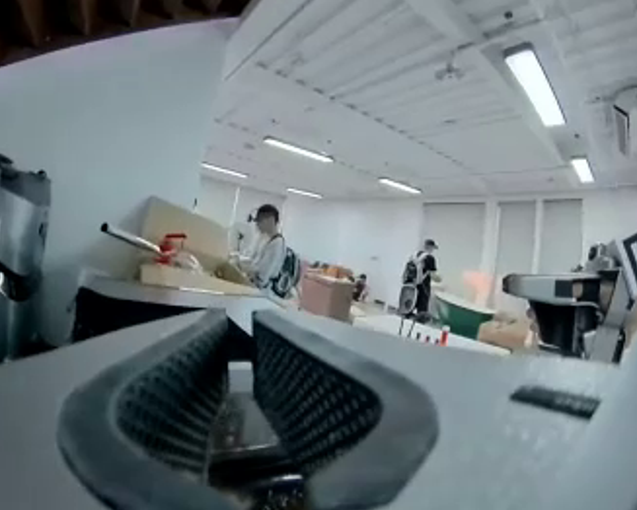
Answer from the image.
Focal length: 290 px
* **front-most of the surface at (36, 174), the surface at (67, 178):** The surface at (36, 174).
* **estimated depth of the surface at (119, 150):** 1.36 m.
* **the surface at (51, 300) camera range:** 1.28 m.
